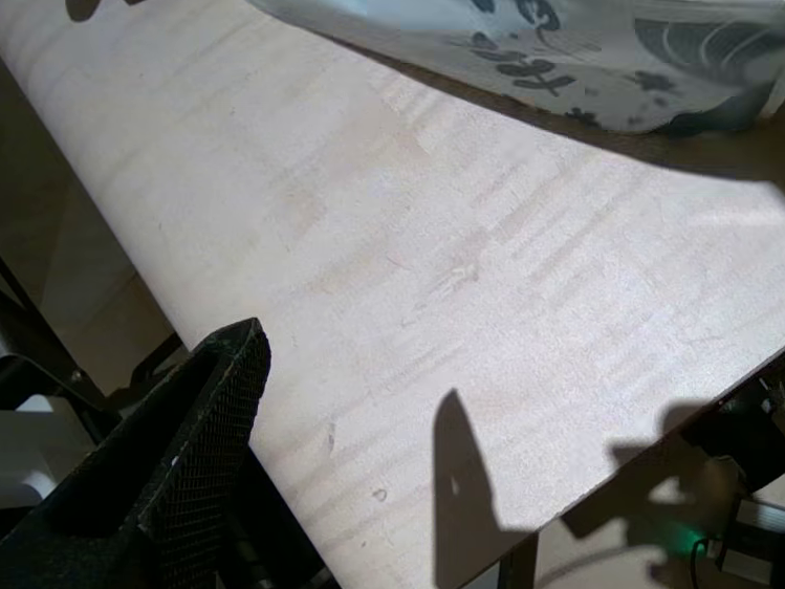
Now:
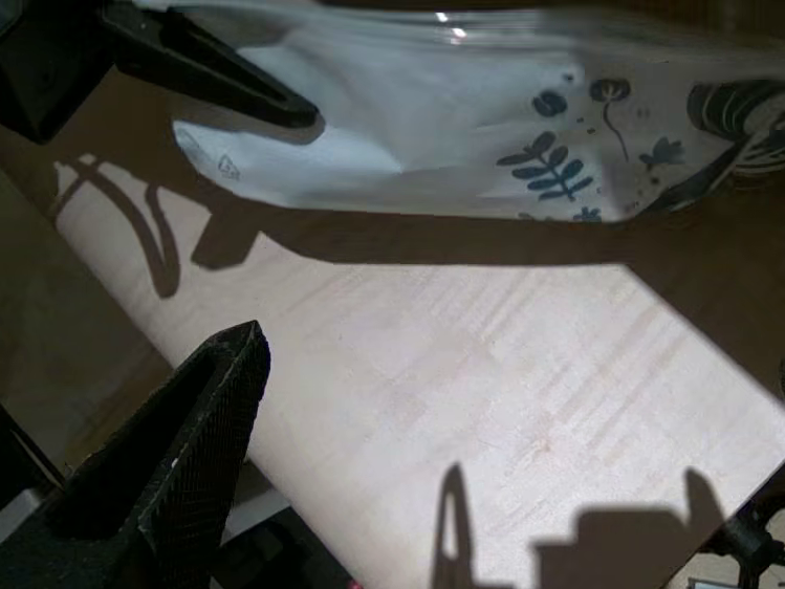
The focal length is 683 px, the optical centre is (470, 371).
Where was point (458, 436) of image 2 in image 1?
[367, 253]
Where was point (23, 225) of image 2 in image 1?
hidden
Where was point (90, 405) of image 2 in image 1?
hidden
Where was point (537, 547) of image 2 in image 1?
[447, 409]
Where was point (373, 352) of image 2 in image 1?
[276, 135]
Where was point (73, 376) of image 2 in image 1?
hidden
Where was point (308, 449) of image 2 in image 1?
[190, 256]
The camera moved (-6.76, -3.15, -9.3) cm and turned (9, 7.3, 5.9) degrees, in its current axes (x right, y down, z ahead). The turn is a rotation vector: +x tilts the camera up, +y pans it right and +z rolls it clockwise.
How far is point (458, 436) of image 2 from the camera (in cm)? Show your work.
Match in image 1: (367, 253)
Lens distortion: small
Without the rotation = (367, 253) rotated by (-9, -7.3, -5.9) degrees = (271, 375)
Shift in x = 271 - 458 = -187 px
Pixels from centre = 271 - 470 = -199 px
Depth = (focal length * move right - pixels from centre * move ahead) / shift = (683 * (-6.76) - (-199) * (-9.3)) / (-187) = (-4617.08 - 1850.7) / (-187) = -6467.78 / (-187) = 34.6 cm
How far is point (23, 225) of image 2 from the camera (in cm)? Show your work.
Match in image 1: hidden, so can't triangulate
Depth ~ 148.0 cm
